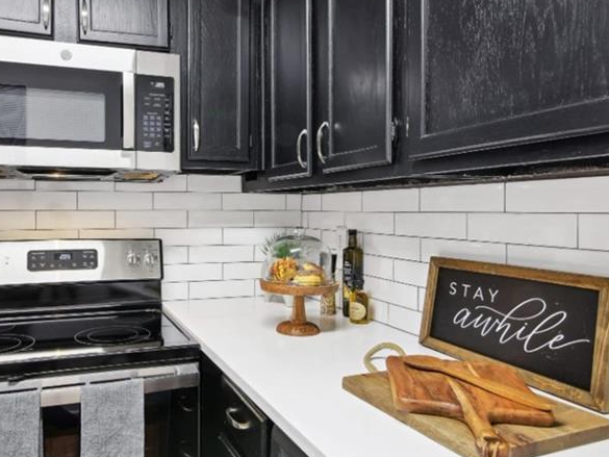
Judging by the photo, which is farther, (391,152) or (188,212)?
(188,212)

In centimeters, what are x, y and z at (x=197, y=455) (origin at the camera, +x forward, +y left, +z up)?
(153, 36, -73)

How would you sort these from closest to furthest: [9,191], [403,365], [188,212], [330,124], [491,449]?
[491,449] < [403,365] < [330,124] < [9,191] < [188,212]

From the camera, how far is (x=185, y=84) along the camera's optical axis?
1.70m

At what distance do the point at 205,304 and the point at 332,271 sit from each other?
572mm

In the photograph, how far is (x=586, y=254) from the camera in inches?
45.9

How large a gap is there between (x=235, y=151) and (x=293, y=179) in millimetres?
306

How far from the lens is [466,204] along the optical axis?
4.78 feet

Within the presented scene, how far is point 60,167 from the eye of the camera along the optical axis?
148 centimetres

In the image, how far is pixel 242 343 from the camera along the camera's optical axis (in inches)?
59.3

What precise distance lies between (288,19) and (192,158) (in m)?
0.61

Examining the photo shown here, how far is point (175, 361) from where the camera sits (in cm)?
151

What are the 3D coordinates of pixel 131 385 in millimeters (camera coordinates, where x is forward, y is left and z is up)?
(1409, 535, -482)

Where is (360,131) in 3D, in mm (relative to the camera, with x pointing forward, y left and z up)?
(1293, -139, 260)

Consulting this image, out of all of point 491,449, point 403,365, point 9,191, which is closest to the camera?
point 491,449

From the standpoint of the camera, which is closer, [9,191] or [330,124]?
[330,124]

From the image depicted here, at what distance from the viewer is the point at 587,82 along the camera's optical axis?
0.77 m

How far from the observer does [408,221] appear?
5.51 feet

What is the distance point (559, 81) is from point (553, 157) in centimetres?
12

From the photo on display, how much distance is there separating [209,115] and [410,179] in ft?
2.71

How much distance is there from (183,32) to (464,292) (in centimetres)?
129

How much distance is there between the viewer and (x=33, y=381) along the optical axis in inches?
51.2

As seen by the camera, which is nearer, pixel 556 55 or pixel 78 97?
pixel 556 55
